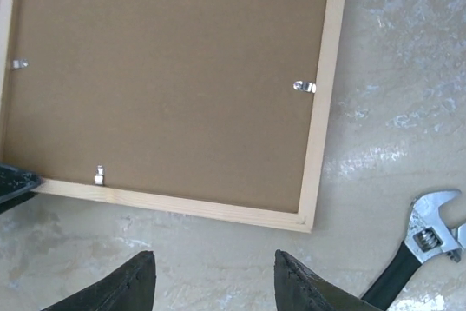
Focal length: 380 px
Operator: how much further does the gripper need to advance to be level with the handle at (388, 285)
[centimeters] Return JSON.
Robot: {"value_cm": 7.9}
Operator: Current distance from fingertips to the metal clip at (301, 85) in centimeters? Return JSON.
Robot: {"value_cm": 23.5}
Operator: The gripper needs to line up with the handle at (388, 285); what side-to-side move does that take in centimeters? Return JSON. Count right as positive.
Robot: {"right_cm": 14.6}
